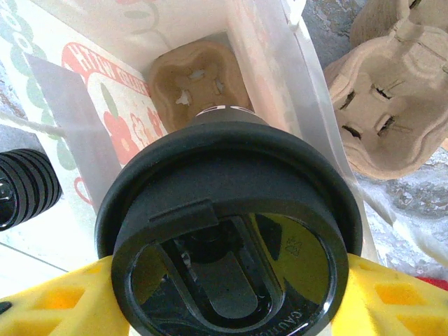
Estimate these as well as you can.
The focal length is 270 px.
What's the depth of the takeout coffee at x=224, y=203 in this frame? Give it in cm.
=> 6.4 centimeters or so.
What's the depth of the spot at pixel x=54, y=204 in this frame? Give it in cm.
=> 37.0 centimeters or so.
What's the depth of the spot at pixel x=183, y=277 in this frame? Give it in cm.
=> 7.6 centimeters or so.
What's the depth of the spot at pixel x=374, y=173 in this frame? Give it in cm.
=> 23.8 centimeters or so.
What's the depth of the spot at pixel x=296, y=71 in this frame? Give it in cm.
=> 11.9 centimeters or so.
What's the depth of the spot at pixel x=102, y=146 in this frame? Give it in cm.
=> 14.7 centimeters or so.
